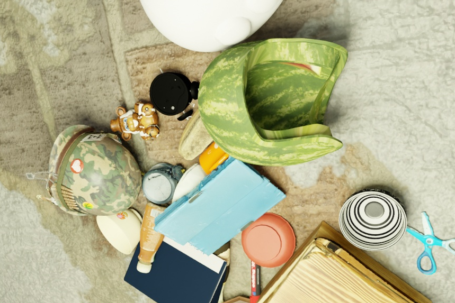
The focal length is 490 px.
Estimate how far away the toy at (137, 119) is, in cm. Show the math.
Edge pixels: (110, 121), (158, 121)
True size ≈ 10.5 cm
Apparent size = 158 − 110 = 48 px
Depth = focal length × true size / apparent size = 490 × 10.5 / 48 = 107.2 cm
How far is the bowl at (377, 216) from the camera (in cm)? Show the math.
Edge pixels: (338, 219), (407, 219)
True size ≈ 13.1 cm
Apparent size = 407 − 338 = 69 px
Depth = focal length × true size / apparent size = 490 × 13.1 / 69 = 93.0 cm
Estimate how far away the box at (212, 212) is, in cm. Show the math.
Edge pixels: (173, 241), (259, 172)
True size ≈ 22.4 cm
Apparent size = √((259 − 173)² + (241 − 172)²) = 110 px
Depth = focal length × true size / apparent size = 490 × 22.4 / 110 = 99.8 cm
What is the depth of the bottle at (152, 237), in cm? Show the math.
Edge pixels: (155, 204), (148, 273)
True size ≈ 16.1 cm
Apparent size = √((155 − 148)² + (273 − 204)²) = 69 px
Depth = focal length × true size / apparent size = 490 × 16.1 / 69 = 114.3 cm
